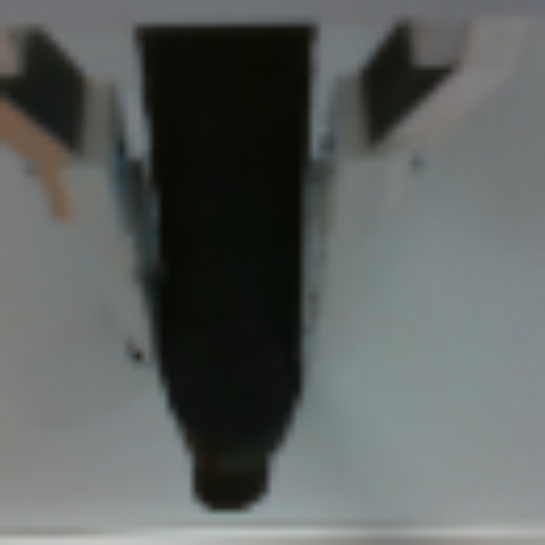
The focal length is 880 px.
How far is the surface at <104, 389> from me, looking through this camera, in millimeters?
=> About 349 mm.
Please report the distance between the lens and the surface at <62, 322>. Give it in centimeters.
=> About 33.4 cm.
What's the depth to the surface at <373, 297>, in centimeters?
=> About 34.6 cm.
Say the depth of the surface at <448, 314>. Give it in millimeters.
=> About 351 mm.
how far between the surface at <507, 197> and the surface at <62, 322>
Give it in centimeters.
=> About 17.2 cm.
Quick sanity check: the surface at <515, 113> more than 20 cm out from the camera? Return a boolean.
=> True
